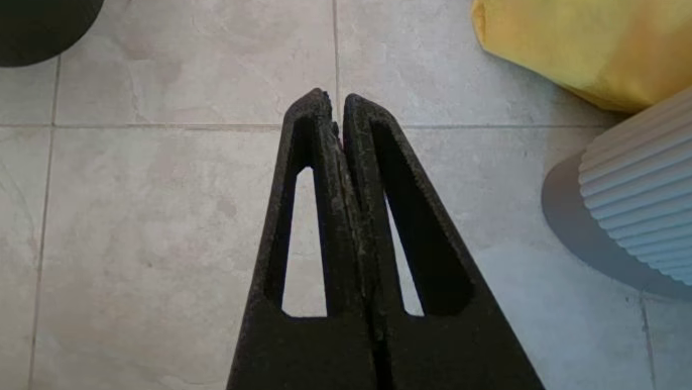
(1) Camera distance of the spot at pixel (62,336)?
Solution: 0.622 metres
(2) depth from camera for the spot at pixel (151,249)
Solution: 0.649 metres
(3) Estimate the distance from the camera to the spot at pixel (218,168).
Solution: 0.675 metres
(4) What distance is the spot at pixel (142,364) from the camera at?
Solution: 0.627 metres
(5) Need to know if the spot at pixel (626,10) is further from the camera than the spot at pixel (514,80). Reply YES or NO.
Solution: NO
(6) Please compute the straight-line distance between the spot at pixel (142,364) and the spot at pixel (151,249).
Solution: 0.111 metres
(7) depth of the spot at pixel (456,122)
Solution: 0.713 metres
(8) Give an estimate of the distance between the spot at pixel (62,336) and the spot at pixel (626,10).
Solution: 0.597 metres
